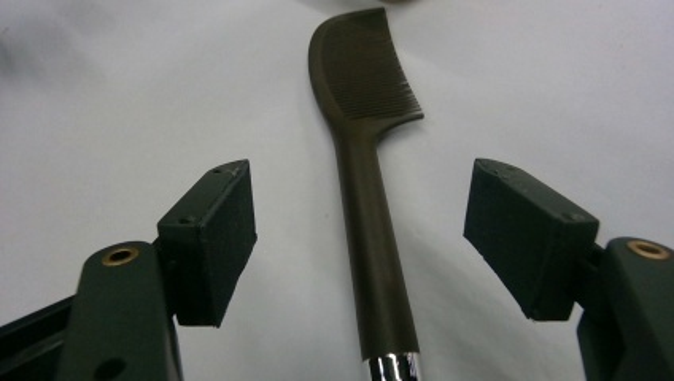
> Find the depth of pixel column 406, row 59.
~7.8 in.
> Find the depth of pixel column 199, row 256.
~2.8 in.
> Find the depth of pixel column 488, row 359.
~4.5 in.
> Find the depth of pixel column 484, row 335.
~4.6 in.
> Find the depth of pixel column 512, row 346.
~4.5 in.
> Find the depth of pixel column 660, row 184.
~5.2 in.
